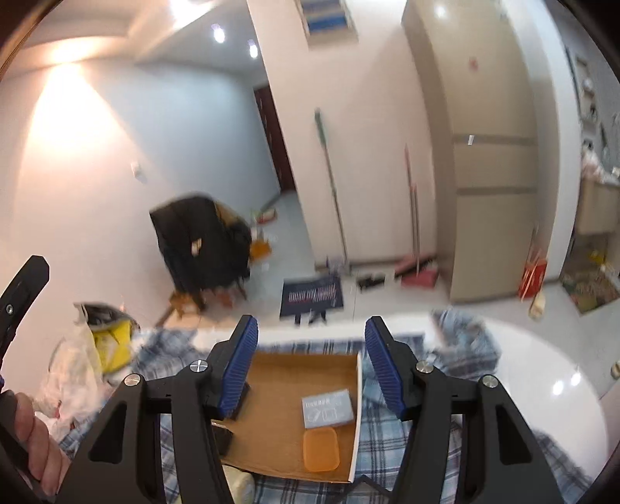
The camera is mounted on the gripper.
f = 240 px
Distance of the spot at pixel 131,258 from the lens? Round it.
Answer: 5 ft.
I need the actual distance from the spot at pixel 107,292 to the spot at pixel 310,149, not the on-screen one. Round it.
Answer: 6 ft.
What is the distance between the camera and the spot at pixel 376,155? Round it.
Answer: 4 ft.
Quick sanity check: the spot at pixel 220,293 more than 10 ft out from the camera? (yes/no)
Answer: No.
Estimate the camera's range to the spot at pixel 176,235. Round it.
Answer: 4 ft.
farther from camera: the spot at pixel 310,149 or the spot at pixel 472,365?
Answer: The spot at pixel 310,149.
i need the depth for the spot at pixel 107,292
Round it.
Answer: 4 ft.
